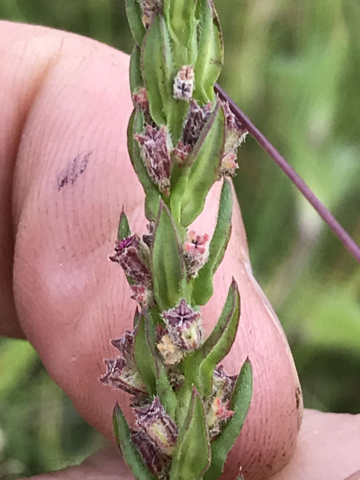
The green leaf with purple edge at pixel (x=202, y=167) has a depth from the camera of 7 cm.
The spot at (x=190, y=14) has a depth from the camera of 7 cm.
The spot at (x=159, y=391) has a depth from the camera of 7 cm.
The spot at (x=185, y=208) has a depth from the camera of 7 cm.
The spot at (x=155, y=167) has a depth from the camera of 7 cm.
